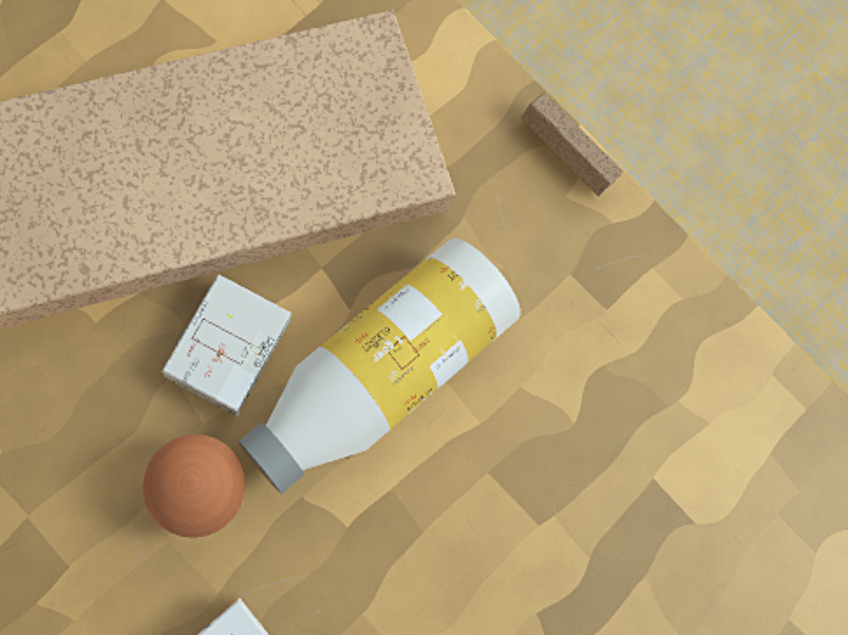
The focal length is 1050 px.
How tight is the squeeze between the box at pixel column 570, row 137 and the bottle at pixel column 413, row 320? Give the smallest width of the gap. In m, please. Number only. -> 0.082
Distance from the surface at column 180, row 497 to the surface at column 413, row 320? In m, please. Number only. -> 0.124
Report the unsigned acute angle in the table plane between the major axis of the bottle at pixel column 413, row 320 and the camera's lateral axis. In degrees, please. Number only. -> 42
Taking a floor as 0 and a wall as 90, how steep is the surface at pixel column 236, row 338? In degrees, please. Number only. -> 0
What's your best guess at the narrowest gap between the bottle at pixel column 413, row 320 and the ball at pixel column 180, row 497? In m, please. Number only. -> 0.004
